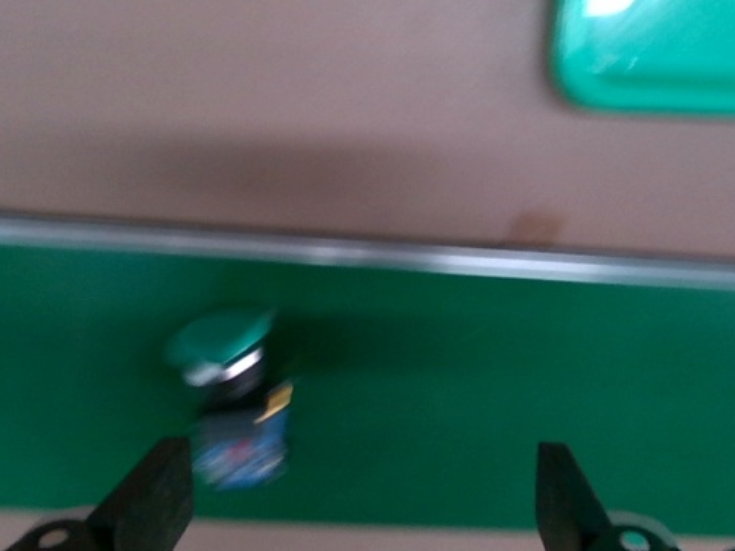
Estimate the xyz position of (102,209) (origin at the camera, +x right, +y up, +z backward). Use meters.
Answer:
(-0.149, 0.038, -0.340)

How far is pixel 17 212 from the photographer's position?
0.34m

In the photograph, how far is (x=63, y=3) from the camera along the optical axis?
0.30 m

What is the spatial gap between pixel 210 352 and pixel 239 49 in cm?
15.6

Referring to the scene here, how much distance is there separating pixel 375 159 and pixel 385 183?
0.049ft

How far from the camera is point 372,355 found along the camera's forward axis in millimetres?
286

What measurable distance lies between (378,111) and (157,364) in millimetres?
171

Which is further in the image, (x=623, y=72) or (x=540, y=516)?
(x=623, y=72)

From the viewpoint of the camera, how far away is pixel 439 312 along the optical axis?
27.7 centimetres

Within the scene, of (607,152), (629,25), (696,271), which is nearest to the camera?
(696,271)

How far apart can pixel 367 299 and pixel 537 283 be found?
8.0cm

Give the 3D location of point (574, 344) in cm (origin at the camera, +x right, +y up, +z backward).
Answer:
(10.0, -3.3, -27.9)

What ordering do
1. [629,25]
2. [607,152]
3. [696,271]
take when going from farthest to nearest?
1. [607,152]
2. [629,25]
3. [696,271]

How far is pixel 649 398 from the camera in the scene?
287 mm

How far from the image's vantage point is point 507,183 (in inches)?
12.75

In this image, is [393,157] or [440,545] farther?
[440,545]

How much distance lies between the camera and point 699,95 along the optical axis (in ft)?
0.94

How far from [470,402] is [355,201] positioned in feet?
0.41

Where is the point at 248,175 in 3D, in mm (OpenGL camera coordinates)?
(-65, 56, -330)

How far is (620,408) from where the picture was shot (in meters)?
0.29

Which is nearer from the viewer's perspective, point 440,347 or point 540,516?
point 540,516

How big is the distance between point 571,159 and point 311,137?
14.4 cm

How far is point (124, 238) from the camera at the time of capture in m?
0.28
